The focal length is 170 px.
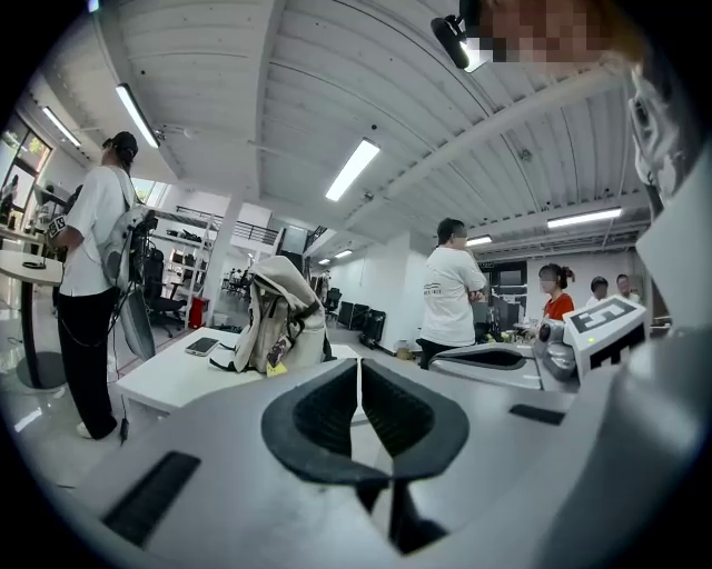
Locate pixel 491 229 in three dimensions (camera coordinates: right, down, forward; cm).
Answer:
(253.6, -97.1, 263.6)

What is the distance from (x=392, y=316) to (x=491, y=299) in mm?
2792

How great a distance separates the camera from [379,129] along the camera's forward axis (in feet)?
4.767

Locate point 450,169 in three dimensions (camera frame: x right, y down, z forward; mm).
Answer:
(1189, -1436, 1778)

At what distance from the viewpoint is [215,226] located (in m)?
2.439

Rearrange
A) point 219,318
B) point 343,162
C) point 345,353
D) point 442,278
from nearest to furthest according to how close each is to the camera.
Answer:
1. point 345,353
2. point 442,278
3. point 343,162
4. point 219,318

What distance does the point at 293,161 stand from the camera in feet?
7.007

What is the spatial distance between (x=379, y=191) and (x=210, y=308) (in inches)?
146.62

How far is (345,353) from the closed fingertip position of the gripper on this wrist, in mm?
784

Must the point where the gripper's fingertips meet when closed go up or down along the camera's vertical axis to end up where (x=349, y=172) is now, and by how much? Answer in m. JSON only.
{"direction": "up", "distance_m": 1.290}

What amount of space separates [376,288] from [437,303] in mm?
3097

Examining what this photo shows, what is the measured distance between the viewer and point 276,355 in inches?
16.70

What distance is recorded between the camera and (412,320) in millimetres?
3491

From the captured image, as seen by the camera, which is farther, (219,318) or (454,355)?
(219,318)

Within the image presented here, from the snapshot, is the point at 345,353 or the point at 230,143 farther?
the point at 230,143

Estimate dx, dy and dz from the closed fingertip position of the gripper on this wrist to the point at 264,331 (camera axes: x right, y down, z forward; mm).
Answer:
(-291, 103, 350)

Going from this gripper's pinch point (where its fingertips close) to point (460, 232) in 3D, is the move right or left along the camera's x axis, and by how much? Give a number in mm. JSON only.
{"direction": "right", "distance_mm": 767}

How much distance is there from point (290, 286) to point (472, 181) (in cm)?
263.9

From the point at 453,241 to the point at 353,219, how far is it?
2.669 metres

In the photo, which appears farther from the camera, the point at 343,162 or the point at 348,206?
the point at 348,206

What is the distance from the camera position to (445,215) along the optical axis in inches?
111.24

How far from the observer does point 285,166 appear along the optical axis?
2.239 meters

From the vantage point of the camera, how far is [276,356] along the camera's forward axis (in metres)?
0.423

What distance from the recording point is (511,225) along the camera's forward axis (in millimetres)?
2299

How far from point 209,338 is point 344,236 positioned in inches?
156.15

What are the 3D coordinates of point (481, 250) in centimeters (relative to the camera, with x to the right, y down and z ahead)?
(304.4, -73.8, 357.9)

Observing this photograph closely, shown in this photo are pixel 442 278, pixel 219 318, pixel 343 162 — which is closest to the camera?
pixel 442 278
